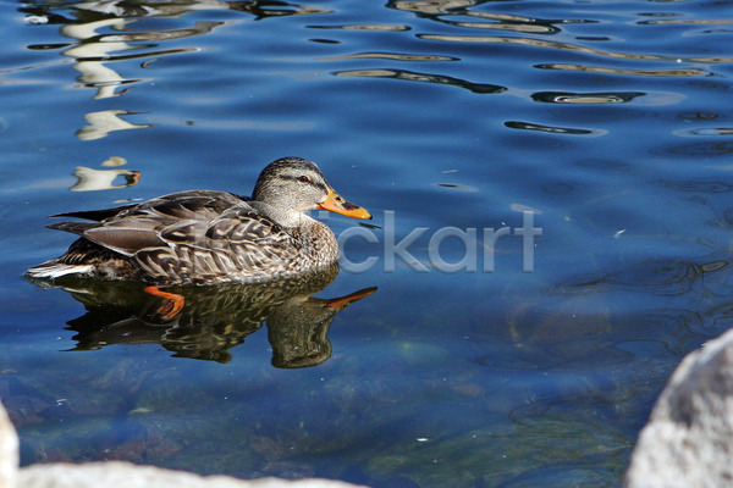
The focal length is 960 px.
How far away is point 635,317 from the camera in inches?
254

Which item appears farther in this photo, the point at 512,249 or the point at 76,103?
the point at 76,103

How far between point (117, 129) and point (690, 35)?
24.1 ft

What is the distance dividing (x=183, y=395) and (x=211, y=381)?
226mm

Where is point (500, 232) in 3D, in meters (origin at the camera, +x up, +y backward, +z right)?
(0.09, -7.77, 1.08)

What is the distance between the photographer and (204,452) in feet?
16.8

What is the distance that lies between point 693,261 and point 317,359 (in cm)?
299

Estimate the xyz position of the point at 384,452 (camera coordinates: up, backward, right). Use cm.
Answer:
(-110, -511, 9)

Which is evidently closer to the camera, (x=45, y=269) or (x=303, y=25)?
(x=45, y=269)

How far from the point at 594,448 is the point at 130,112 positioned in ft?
22.0

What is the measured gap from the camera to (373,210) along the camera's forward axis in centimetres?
827

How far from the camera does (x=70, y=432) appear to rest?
525 centimetres

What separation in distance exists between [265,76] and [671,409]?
9085 millimetres

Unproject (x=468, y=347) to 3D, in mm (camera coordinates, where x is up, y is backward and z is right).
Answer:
(-663, -6191, 656)

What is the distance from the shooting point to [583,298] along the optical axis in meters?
6.70

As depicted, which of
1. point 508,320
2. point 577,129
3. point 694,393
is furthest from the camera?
point 577,129

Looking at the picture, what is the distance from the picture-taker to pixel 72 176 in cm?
875

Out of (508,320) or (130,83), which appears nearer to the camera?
(508,320)

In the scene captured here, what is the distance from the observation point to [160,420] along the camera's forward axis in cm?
538

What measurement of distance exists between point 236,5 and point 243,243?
7.26 metres

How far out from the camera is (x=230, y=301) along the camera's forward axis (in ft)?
23.9

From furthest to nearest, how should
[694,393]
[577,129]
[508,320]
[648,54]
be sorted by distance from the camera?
[648,54], [577,129], [508,320], [694,393]

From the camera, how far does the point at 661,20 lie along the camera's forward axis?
1300 cm
